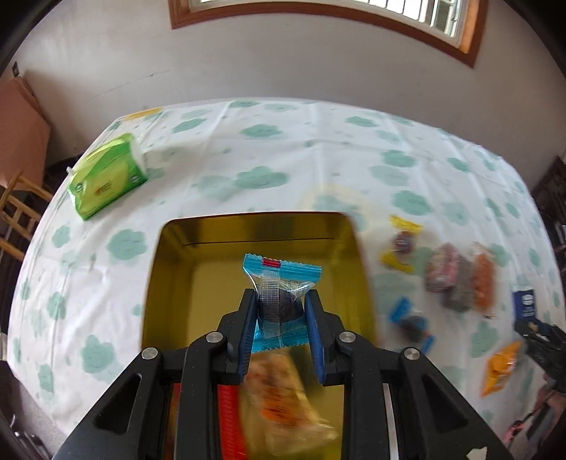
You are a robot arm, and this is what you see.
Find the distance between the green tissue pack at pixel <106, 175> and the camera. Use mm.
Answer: 228 mm from the camera.
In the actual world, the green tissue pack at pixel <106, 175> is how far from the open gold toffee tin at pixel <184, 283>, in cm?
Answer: ~20.6 cm
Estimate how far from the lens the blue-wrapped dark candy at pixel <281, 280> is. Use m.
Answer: 0.114 m or so.
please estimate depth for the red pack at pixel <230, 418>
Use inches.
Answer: Close to 5.2 in.
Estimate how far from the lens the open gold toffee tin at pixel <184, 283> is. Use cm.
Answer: The depth is 20.4 cm.
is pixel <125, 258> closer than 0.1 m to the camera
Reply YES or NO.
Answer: NO.
